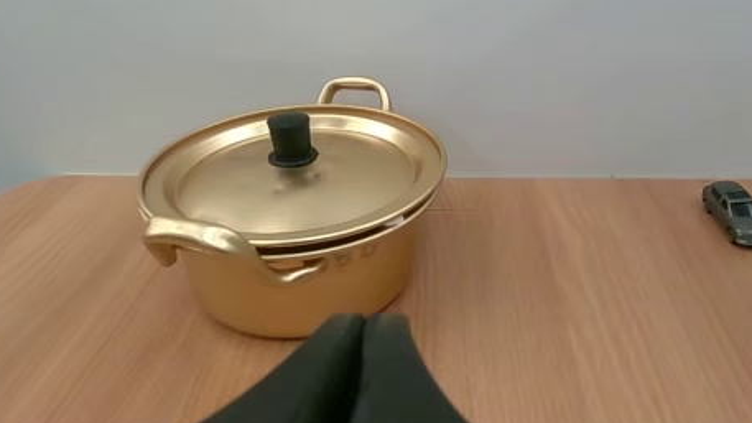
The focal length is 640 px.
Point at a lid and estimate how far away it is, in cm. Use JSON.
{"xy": [292, 176], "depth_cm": 34.3}
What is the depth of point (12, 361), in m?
0.328
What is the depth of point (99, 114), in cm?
49.3
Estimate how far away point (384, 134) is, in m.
0.404
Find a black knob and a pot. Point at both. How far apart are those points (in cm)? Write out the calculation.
Black knob: pixel (288, 127), depth ≈ 34.3 cm
Pot: pixel (288, 209), depth ≈ 31.5 cm
Difference across the image ≈ 4.3 cm
Depth difference = 34.3 − 31.5 = 2.8 cm
Total distance = √(difference across the image² + depth difference²) = √(4.3² + 2.8²) = 5.1 cm
